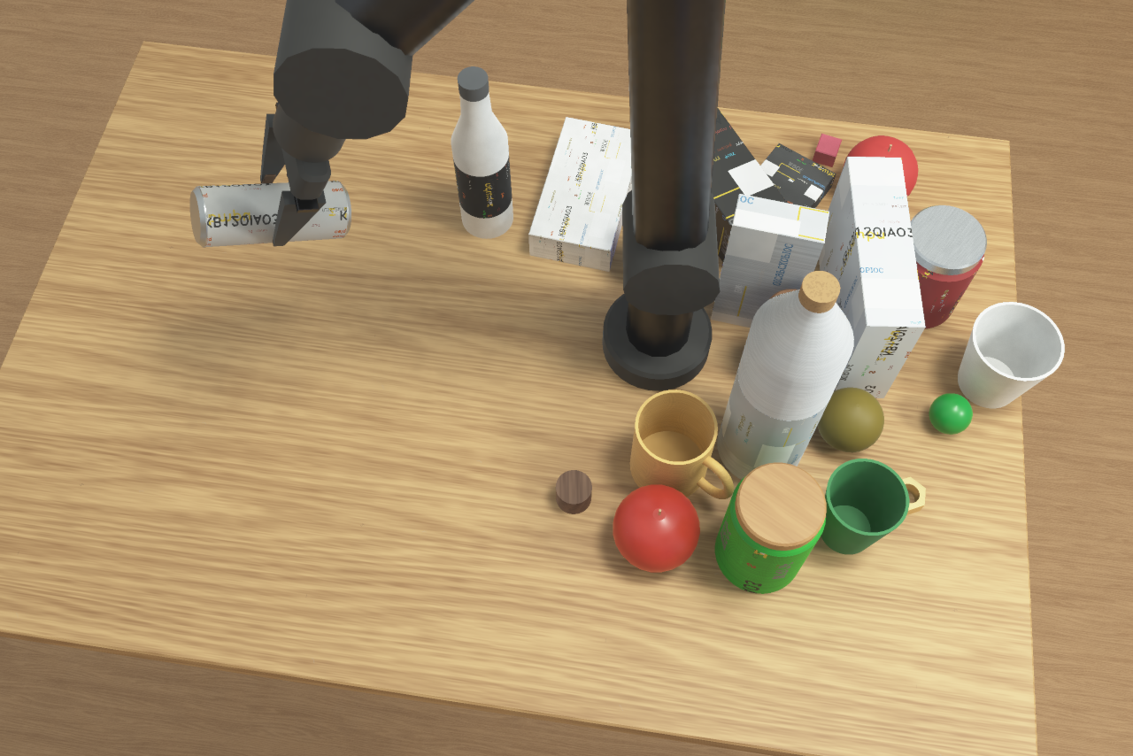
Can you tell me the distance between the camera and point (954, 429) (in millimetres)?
1121

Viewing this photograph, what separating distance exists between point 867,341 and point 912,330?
0.140ft

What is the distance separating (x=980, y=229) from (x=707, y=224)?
1.068ft

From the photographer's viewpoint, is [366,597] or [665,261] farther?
[366,597]

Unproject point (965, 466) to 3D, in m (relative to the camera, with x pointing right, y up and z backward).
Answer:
(0.412, -0.092, -1.132)

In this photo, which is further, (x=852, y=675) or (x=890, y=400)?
(x=890, y=400)

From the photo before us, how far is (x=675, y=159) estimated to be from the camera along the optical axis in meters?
0.862

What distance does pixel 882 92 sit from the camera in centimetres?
257.8

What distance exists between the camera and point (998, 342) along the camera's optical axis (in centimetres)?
116.4

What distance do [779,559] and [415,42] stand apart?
0.538 meters

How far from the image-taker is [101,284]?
1.233 metres

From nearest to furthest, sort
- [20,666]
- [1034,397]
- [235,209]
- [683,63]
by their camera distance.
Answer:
[683,63]
[235,209]
[20,666]
[1034,397]

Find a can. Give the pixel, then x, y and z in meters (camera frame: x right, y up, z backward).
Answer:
(258, 214), at (-0.269, 0.143, -0.958)

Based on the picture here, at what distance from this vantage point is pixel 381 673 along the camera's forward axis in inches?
40.73

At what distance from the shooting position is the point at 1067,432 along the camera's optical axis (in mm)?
2176

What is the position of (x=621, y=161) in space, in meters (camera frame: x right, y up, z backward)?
(0.064, 0.249, -1.258)

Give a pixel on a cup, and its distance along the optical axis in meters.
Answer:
(863, 505), 1.095 meters

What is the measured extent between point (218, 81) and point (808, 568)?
92.3cm

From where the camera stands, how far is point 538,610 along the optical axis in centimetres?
106.2
